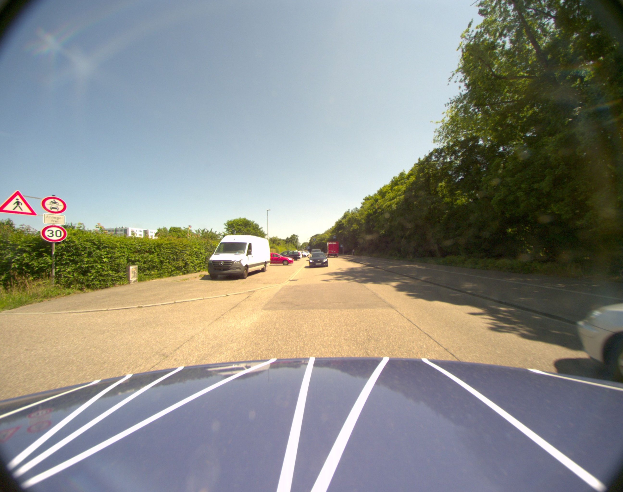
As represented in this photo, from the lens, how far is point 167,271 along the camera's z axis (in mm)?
12546

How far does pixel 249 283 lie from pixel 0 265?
8.15 meters

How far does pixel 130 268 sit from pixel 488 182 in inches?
716

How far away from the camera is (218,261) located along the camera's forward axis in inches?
452

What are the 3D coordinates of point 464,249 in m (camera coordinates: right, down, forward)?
(10.91, 0.07, 15.76)

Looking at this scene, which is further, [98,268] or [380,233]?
[380,233]

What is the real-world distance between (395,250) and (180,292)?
83.7 feet

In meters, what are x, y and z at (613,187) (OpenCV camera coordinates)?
(8.86, -1.80, 6.44)

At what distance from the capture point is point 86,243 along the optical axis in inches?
330

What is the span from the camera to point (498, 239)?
1437 centimetres

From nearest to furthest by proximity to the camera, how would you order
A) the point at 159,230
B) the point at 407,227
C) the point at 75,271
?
the point at 75,271, the point at 407,227, the point at 159,230

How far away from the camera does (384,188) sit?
30.8 meters

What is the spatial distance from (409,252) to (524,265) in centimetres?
1343

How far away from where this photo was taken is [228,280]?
12118mm

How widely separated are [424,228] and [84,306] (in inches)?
948

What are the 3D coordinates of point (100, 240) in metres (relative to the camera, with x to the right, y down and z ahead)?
(-8.56, -0.31, 8.83)

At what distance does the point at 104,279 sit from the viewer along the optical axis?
887 cm

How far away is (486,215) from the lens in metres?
12.2

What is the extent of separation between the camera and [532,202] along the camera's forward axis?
1007cm

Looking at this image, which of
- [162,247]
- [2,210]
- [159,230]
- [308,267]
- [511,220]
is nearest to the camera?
[2,210]

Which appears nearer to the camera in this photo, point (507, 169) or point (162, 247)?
point (507, 169)

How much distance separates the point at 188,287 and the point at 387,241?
31.2 metres

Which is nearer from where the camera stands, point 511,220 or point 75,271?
point 75,271
